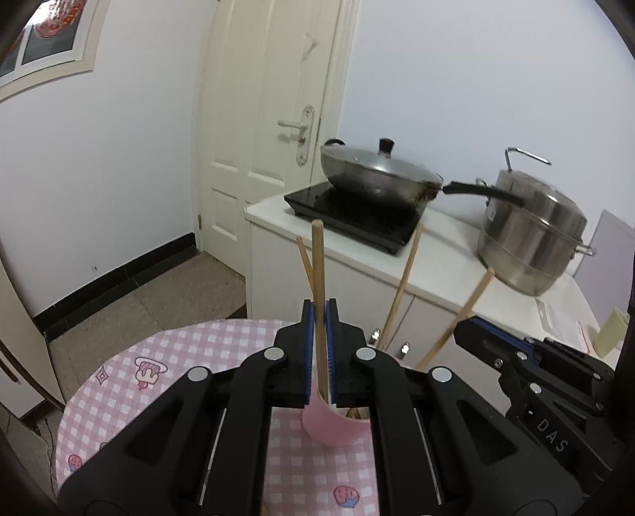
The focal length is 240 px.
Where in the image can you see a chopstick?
(318, 277)

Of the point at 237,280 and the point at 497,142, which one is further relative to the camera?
the point at 237,280

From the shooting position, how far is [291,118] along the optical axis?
925 millimetres

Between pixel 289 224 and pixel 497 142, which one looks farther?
pixel 497 142

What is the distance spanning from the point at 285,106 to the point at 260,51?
0.34 m

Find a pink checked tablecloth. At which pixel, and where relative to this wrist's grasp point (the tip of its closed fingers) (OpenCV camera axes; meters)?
[130,380], offset (-0.249, 0.145, 0.083)

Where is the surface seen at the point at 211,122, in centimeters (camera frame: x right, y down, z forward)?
(-61.2, -69.2, 116.9)

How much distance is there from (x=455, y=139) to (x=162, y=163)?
150.2cm

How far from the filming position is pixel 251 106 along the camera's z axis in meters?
1.00

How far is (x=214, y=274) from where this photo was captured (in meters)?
1.47

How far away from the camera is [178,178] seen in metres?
1.36

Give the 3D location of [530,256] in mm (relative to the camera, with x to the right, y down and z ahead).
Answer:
(449, 24, 380)

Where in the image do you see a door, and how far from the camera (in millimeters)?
(269, 130), 1006 millimeters

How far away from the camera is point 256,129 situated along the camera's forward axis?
1038 mm

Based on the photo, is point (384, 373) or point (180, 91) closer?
point (384, 373)

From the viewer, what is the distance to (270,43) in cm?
81.8

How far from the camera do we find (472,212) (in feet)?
2.39

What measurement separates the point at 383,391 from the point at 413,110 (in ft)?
2.78

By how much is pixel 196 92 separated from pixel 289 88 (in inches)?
28.30

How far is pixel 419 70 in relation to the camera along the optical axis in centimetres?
61.4
